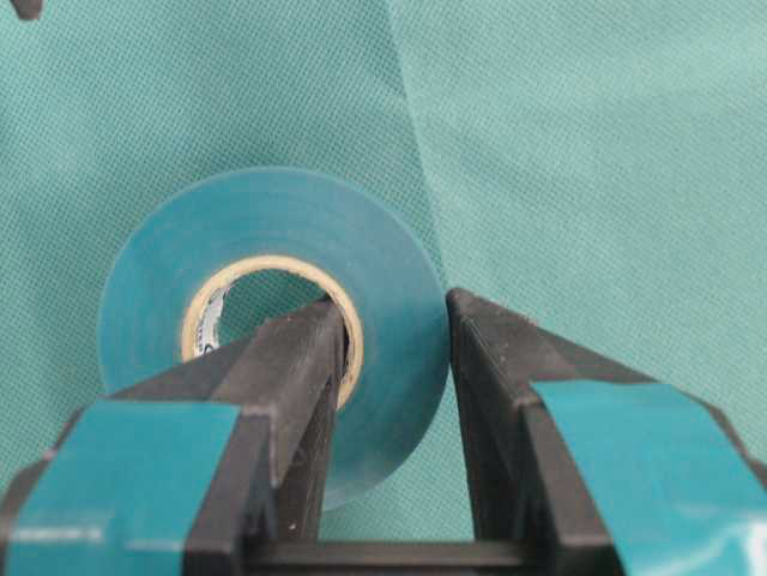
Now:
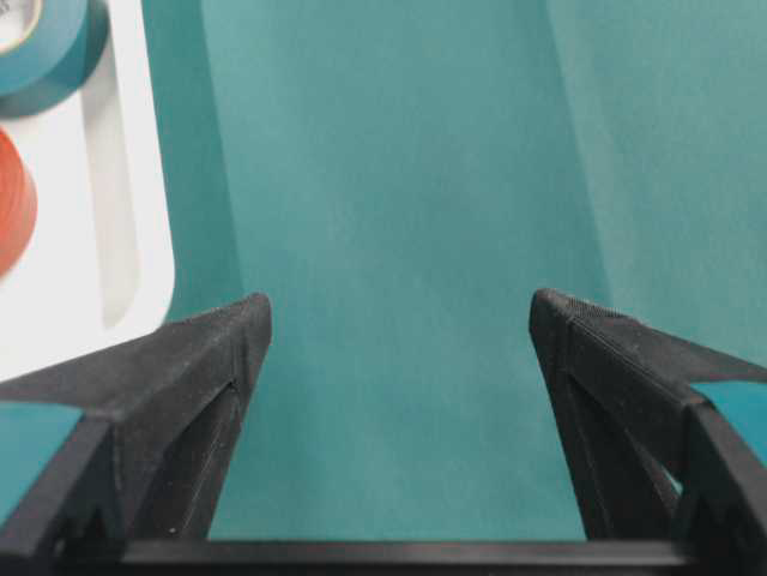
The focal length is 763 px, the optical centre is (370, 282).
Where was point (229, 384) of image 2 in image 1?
on the gripper
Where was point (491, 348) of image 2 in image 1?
out of view
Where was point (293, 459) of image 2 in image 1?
out of view
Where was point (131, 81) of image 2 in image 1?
out of view
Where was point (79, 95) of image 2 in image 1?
out of view
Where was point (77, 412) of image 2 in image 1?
on the gripper
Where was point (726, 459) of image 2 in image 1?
on the gripper
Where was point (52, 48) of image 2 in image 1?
out of view
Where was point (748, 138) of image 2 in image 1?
out of view
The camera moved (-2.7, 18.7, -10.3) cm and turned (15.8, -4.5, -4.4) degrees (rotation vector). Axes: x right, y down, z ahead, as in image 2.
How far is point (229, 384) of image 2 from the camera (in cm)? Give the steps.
In image 1: it moves with the camera, so can't triangulate
Depth ≈ 14.4 cm
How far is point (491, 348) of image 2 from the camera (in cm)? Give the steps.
In image 1: out of view, so can't triangulate
Depth ≈ 25.6 cm
